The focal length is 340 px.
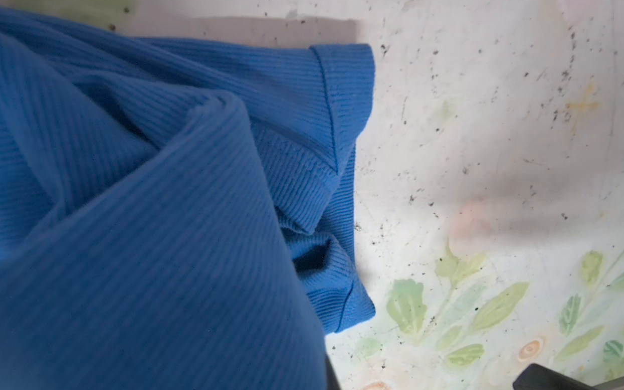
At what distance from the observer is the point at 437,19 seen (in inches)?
5.85

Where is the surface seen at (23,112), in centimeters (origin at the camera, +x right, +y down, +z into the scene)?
(-6.6, -1.8, 7.4)

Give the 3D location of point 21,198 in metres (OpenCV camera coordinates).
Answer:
(-0.076, 0.001, 0.086)

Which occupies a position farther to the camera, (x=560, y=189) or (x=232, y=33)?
(x=560, y=189)

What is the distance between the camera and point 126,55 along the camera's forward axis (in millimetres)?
108

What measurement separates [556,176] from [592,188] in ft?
0.128

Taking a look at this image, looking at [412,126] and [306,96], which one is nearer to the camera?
[306,96]

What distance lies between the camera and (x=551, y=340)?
0.307 metres

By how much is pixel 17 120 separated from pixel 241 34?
0.077 metres

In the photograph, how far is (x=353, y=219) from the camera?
0.593ft

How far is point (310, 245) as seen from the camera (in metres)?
0.154

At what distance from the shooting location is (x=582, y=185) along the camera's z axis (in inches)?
9.04

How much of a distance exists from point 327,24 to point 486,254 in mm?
175

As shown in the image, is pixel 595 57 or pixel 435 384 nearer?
pixel 595 57

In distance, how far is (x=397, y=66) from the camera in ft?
0.497

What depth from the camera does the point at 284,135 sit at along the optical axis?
0.123m

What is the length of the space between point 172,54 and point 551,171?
0.732 feet

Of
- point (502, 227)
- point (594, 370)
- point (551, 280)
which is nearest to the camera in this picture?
point (502, 227)

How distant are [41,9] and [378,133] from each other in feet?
0.445

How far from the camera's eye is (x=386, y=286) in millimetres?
211

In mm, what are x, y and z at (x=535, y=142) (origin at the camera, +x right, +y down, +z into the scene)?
(129, -29, 199)

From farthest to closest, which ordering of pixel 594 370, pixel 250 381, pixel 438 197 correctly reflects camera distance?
pixel 594 370 → pixel 438 197 → pixel 250 381

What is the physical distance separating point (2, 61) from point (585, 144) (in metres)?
0.277
